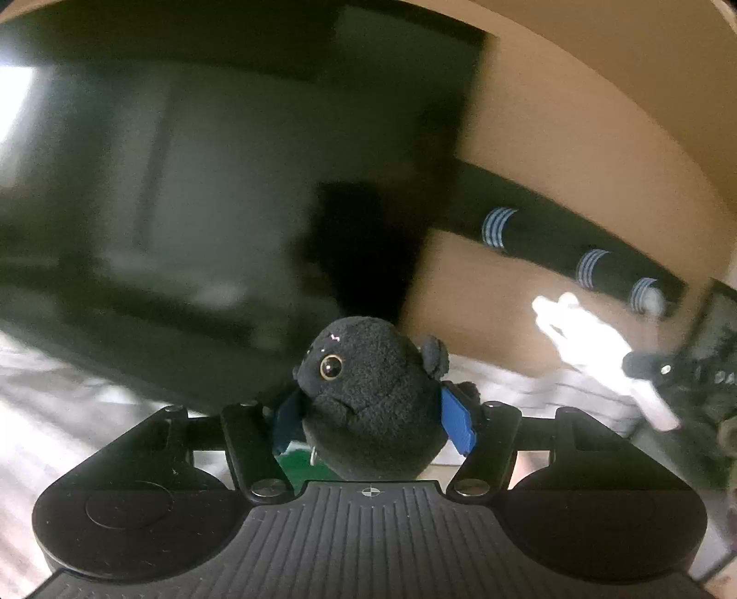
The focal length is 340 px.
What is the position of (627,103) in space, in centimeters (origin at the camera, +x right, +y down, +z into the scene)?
(37.3, -29.1, 33.1)

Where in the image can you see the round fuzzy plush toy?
(369, 406)

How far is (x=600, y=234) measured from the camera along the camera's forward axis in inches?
15.56

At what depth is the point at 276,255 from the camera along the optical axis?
0.27 metres

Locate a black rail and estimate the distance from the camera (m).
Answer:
(553, 235), 0.395 m

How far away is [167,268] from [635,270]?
0.60m

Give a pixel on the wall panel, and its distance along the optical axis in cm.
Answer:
[576,120], 34.7 cm

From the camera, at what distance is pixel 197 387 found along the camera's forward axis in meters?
0.30

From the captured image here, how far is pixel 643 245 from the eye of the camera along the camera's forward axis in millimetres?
410

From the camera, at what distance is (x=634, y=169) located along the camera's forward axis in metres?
0.37

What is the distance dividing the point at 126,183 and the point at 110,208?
28mm

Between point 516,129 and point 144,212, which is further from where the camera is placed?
point 516,129

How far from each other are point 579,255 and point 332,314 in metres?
0.34

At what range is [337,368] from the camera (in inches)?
4.94

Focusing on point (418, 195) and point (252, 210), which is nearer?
point (252, 210)

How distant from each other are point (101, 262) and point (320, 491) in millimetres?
319

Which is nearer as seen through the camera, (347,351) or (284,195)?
(347,351)

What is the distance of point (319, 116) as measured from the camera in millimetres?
261

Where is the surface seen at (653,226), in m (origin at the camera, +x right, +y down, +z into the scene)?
(0.445, -0.121, 0.399)

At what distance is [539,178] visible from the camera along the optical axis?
377mm
